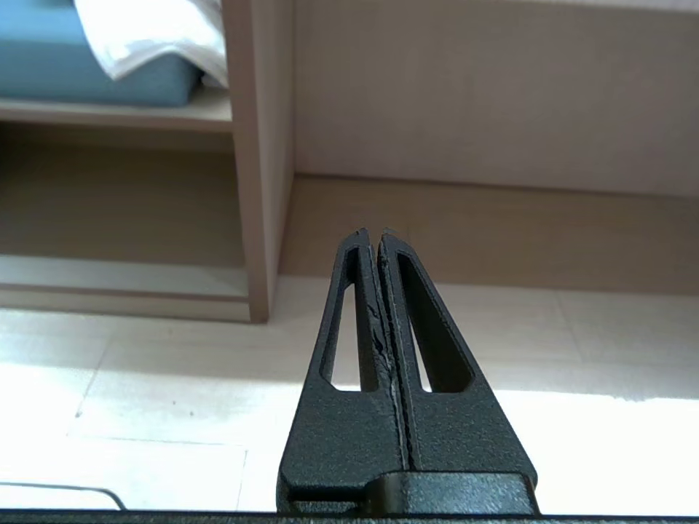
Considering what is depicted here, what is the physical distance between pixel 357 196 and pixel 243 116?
615 mm

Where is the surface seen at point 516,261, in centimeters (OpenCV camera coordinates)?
(38.3, -0.1, 108.5)

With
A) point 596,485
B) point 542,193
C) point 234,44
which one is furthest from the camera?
point 542,193

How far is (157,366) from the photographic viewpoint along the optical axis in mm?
830

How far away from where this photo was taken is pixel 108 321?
89.1 centimetres

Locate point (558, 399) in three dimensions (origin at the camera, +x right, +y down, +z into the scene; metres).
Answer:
(0.370, 0.244, 0.836)

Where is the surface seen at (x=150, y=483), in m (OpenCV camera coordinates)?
(-0.297, 0.331, 0.690)

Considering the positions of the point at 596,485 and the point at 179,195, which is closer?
the point at 596,485

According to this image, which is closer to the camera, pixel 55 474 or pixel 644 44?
pixel 55 474

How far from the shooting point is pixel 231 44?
0.562 meters

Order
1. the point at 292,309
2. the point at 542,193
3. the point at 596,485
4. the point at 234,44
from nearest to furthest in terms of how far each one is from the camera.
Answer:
the point at 234,44, the point at 596,485, the point at 292,309, the point at 542,193

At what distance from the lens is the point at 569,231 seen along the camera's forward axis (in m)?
1.170

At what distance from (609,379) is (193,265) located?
810mm

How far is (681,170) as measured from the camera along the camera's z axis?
125.5 cm

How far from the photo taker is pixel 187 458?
720mm

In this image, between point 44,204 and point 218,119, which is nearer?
point 218,119

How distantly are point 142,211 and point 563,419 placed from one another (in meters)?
0.921

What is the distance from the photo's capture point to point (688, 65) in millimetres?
1071

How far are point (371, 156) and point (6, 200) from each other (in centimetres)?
85.6

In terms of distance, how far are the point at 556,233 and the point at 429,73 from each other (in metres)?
0.494

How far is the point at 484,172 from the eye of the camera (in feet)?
4.165

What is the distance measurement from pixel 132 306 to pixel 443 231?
71.0cm

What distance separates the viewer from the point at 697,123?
116.4cm
